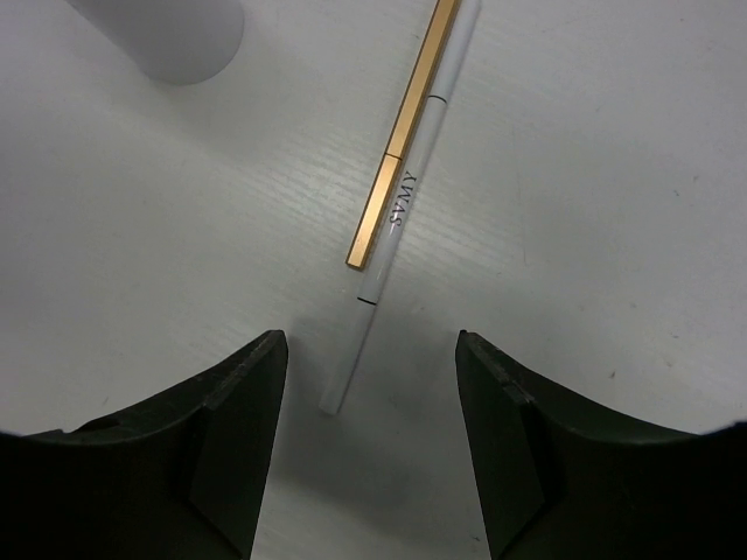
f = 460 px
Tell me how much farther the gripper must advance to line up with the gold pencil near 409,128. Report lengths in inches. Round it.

Close to 2 inches.

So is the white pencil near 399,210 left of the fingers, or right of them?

Easy: right.

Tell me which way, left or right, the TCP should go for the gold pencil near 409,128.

I'm going with right.

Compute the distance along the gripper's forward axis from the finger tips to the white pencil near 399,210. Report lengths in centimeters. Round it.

4 centimeters along the approach axis.

